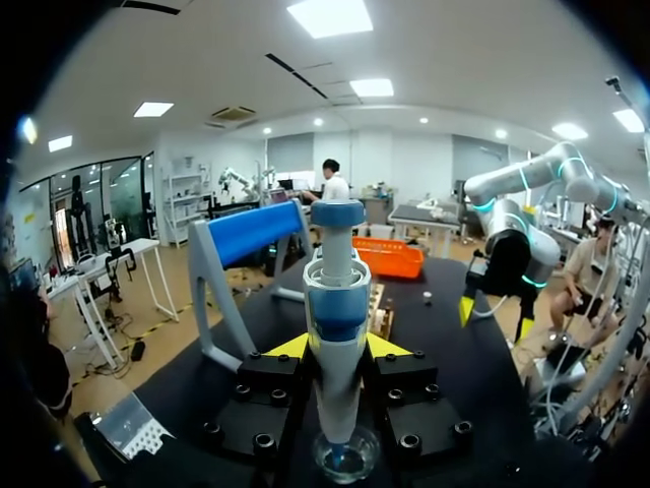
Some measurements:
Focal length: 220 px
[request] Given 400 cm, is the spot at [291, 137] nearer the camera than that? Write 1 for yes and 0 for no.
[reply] 0
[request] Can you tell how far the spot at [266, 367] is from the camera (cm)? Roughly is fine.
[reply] about 7 cm
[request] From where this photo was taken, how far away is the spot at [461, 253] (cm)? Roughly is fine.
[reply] about 334 cm
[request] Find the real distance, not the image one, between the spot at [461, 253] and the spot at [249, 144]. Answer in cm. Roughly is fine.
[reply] about 611 cm
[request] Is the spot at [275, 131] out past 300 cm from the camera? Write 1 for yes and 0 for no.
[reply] 1
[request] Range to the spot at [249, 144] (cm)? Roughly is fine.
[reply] about 541 cm
